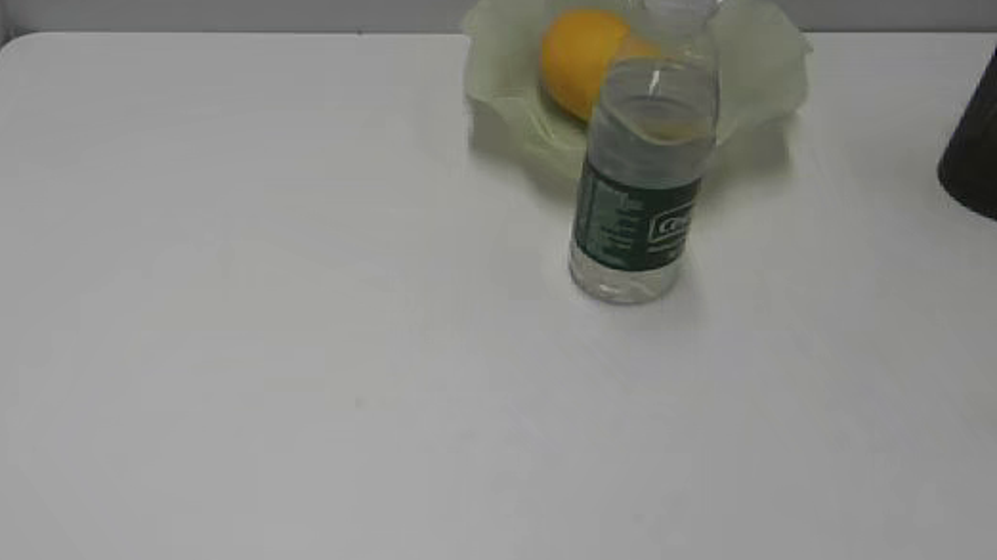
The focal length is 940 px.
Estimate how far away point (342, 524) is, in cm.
41.2
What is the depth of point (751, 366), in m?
0.472
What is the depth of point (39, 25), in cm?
70.4
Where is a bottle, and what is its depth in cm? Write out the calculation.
Position in the image: (656, 115)
Endpoints: (590, 120), (712, 141)
Span in the image = √((712 - 590)² + (141 - 120)²) = 124 px
Physical span ≈ 5.7 cm
Depth = focal length · physical span / span in the image = 940 · 5.7 / 124 = 43.2 cm
